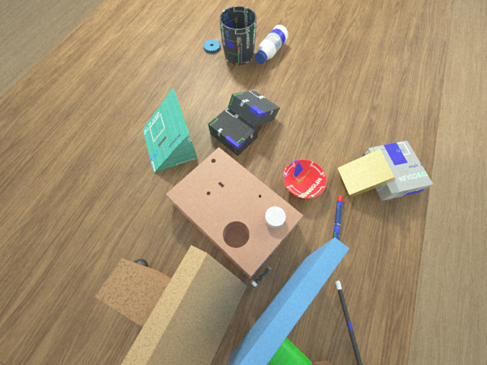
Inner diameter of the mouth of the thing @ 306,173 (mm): 81
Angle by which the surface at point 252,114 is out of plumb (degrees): 32
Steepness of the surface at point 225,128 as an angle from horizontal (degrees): 0
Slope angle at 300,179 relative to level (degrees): 0
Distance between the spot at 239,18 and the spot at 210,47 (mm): 103
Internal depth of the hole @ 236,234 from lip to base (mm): 38
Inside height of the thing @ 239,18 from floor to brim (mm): 94
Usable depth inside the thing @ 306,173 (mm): 23
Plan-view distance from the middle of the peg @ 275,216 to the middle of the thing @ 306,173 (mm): 110
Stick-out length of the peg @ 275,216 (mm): 14
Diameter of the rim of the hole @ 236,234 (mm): 45
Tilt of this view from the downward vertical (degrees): 25
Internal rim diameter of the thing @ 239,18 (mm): 82
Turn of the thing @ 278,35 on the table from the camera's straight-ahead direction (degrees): 33
